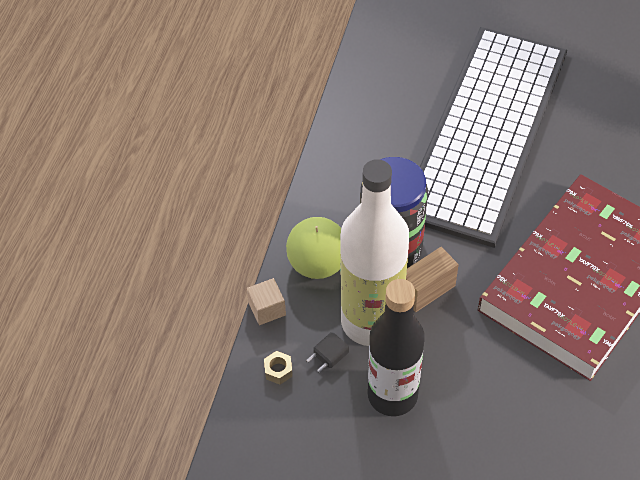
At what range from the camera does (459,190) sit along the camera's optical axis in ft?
5.09

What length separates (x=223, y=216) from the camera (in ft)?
7.74

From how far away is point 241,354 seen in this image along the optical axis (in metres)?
1.44

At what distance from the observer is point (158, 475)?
6.735 feet

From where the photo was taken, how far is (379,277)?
1.31 meters

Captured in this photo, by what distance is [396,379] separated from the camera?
131.1 centimetres

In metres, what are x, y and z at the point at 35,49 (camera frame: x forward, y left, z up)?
(2.624, 0.631, 0.423)

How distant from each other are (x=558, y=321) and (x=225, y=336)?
3.008ft

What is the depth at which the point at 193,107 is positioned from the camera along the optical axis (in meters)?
2.52

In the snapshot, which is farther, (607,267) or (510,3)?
(510,3)

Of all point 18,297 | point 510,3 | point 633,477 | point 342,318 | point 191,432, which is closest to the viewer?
point 633,477

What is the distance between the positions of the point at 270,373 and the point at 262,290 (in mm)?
106

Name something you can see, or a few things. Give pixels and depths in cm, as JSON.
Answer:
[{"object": "block", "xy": [266, 301], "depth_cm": 143.8}]

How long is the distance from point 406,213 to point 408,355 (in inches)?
7.91

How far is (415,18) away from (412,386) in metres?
0.64

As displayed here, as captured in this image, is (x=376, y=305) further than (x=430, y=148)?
No

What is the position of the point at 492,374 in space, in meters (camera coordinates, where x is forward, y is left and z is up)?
(1.417, -0.207, -0.161)

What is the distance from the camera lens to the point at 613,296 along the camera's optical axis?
1436 mm
